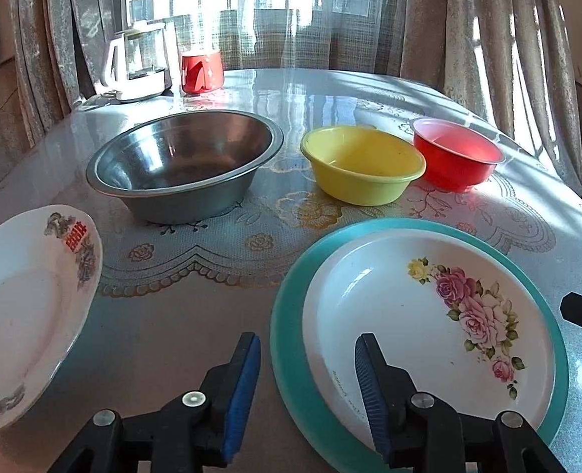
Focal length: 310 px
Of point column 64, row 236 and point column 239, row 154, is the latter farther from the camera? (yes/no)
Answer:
yes
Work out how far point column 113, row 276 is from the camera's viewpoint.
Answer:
7.8in
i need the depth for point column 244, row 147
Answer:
11.5in
